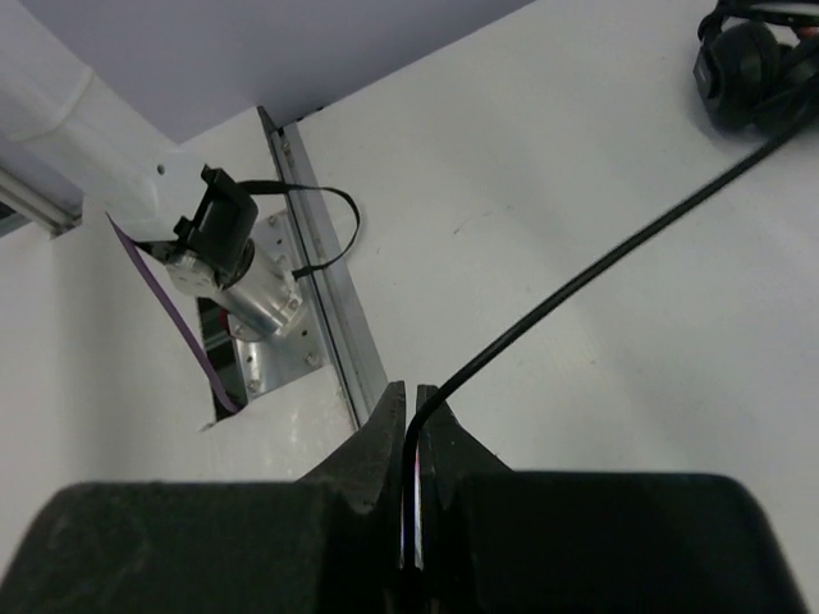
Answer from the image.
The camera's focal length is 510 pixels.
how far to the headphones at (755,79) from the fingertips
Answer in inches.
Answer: 16.9
